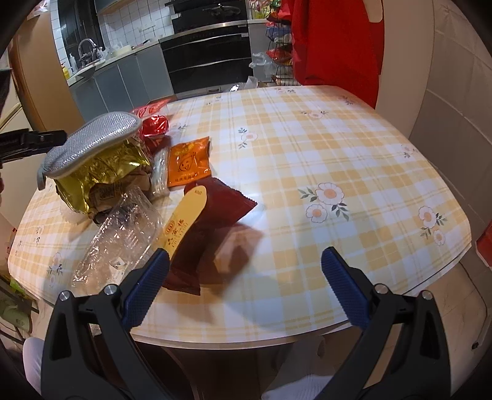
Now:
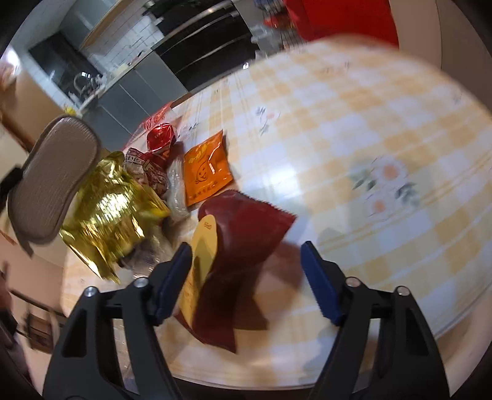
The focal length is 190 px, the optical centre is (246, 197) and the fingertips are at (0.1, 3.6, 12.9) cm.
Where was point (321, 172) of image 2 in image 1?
[278, 183]
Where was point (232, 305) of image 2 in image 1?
[197, 264]
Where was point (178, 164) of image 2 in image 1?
[165, 153]
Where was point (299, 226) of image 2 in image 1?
[256, 215]
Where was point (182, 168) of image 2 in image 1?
[167, 157]
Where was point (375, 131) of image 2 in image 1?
[327, 165]
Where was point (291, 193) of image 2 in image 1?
[254, 193]
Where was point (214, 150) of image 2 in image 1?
[200, 149]
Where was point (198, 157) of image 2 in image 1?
[184, 152]
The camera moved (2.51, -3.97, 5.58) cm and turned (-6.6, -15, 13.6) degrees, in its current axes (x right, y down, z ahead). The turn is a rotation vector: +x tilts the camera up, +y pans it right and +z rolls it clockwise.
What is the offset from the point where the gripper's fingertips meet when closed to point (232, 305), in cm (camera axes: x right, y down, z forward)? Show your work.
Match in image 1: (197, 264)
Lens distortion: too large to triangulate
Estimated depth ≈ 14.4 cm
Right of the camera ≈ -1.2 cm
Down from the camera ≈ 9.3 cm
Offset = (right, down, depth) - fingertips = (-1.2, 9.3, 14.4) - (0.1, 3.6, 12.9) = (-1.3, 5.7, 1.5) cm
Between the fingers? no
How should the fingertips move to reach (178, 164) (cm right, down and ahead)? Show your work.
Match in image 1: (165, 153)
Lens distortion: too large to triangulate
Estimated depth ≈ 28.3 cm
Right of the camera ≈ -10.7 cm
Down from the camera ≈ -5.2 cm
Offset = (right, down, depth) - fingertips = (-10.7, -5.2, 28.3) - (0.1, 3.6, 12.9) = (-10.8, -8.8, 15.4) cm
Between the fingers? no
